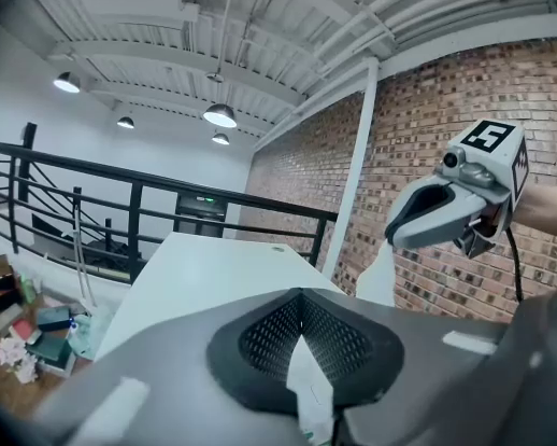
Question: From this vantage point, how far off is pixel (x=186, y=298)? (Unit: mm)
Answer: 350 mm

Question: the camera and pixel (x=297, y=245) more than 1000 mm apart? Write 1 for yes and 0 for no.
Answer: 1

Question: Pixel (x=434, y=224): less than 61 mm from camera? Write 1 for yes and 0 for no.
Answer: 0

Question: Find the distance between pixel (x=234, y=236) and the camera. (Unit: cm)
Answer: 674.1 cm

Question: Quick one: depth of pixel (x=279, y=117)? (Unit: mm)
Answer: 3882 mm

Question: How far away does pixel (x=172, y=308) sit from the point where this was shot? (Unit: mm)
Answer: 305 mm

